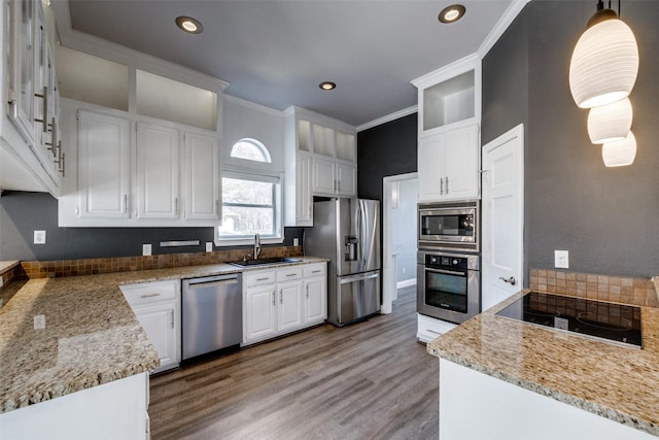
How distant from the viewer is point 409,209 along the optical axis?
20.7ft

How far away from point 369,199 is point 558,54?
289cm

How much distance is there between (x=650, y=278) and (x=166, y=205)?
11.7ft

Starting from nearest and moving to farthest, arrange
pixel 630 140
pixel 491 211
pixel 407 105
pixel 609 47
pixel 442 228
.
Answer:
pixel 609 47
pixel 630 140
pixel 491 211
pixel 442 228
pixel 407 105

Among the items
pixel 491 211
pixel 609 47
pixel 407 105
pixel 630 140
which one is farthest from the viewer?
pixel 407 105

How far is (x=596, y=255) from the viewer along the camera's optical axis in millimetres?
1660

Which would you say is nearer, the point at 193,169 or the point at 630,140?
the point at 630,140

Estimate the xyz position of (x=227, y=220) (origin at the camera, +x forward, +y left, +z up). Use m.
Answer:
(3.66, 1.31, 0.00)

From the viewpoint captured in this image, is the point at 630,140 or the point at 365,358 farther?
the point at 365,358

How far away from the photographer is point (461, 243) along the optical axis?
290 cm

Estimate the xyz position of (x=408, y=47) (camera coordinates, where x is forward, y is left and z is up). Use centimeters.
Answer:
(262, -72, 157)

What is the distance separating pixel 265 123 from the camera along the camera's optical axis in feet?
12.9

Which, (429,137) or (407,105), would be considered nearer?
(429,137)

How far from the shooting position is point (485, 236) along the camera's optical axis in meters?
2.69

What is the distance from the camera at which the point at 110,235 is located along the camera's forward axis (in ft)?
9.12

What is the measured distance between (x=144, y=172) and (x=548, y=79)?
3.30m

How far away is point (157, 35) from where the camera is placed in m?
2.42

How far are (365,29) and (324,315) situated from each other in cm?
325

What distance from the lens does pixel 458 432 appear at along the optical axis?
1.02 meters

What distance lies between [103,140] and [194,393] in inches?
89.6

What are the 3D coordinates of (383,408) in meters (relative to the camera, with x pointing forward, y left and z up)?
(2.12, -0.40, -1.40)

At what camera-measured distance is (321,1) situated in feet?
6.75

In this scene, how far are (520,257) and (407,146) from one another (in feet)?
7.84
